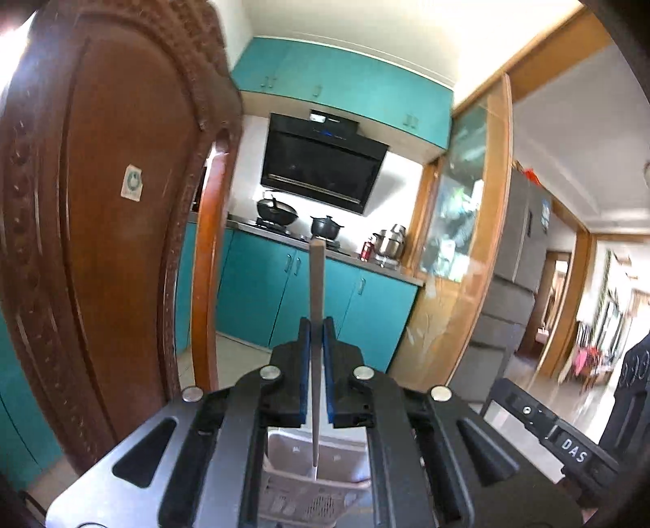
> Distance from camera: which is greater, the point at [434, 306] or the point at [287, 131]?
Between the point at [434, 306] and the point at [287, 131], the more distant from the lens is the point at [287, 131].
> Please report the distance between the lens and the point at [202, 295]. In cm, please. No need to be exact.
The point at [202, 295] appears at a camera distance of 36 centimeters.
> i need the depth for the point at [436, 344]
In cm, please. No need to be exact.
The point at [436, 344] has a depth from the camera of 124 centimeters.
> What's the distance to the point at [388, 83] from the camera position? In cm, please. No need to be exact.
From the viewpoint of this photo, the point at [388, 83] is 157 centimeters away.
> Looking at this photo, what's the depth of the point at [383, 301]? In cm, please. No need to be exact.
The photo places the point at [383, 301] at a depth of 154 centimeters.
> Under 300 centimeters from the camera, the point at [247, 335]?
yes
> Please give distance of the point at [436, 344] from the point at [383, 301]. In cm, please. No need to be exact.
Straight-line distance, the point at [436, 344] to the point at [383, 301]: 44 centimeters.
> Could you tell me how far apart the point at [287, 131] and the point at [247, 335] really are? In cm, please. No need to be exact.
The estimated distance from the point at [247, 335] to the point at [287, 131] is 155 centimeters.
